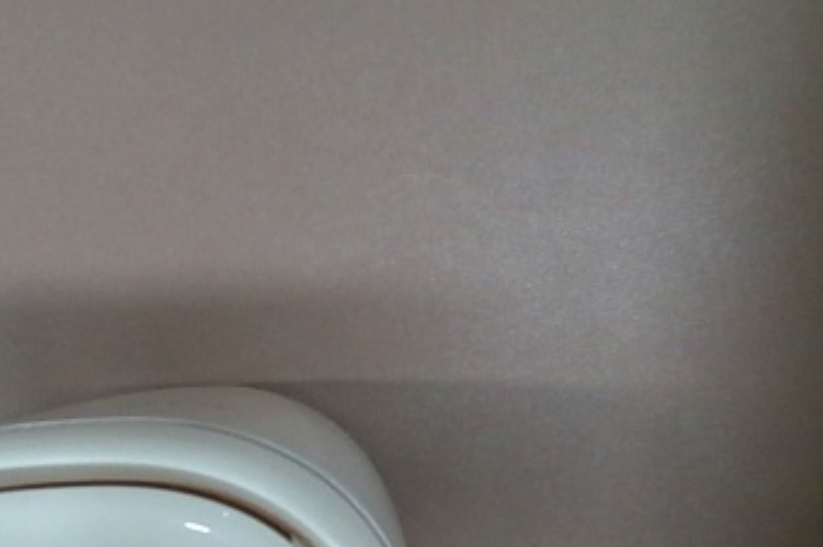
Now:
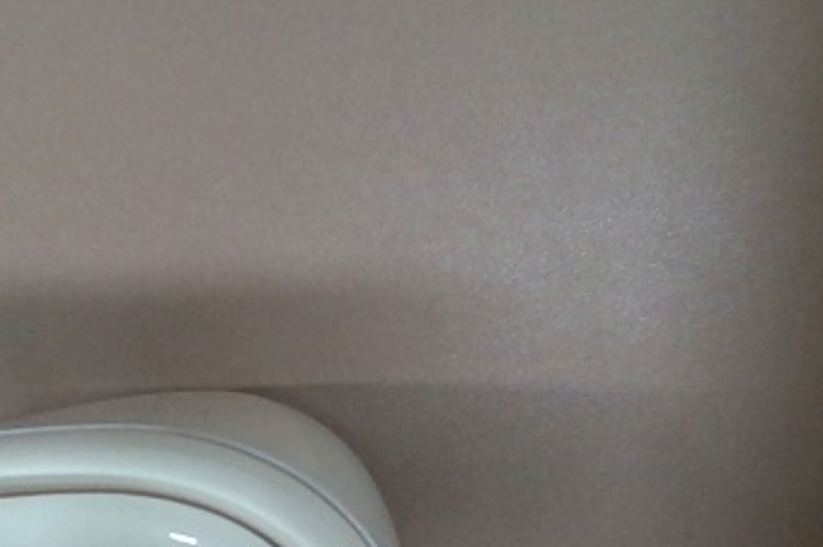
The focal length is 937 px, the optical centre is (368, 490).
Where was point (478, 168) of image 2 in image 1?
[476, 172]
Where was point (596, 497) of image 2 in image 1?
[591, 489]
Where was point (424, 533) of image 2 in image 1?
[425, 524]
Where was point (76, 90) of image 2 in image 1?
[89, 98]
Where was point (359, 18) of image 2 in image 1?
[362, 28]
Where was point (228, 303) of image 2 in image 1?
[236, 303]
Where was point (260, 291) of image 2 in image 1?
[267, 291]
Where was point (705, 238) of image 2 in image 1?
[696, 239]
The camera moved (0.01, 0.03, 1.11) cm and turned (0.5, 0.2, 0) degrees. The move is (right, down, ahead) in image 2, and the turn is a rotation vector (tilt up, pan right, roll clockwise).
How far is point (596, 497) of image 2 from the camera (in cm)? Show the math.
Same point in image 1: (591, 489)
Lens distortion: small
Corrected for the turn = (591, 489) rotated by (-0.5, -0.2, 0) degrees = (588, 497)
Parallax in x = 588 - 596 = -8 px, too small to triangulate
Depth ~ 28.2 cm
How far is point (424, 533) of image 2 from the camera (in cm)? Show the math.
Same point in image 1: (425, 524)
Lens distortion: small
Corrected for the turn = (425, 524) rotated by (-0.5, -0.2, 0) degrees = (422, 532)
Parallax in x = 422 - 424 = -2 px, too small to triangulate
Depth ~ 28.6 cm
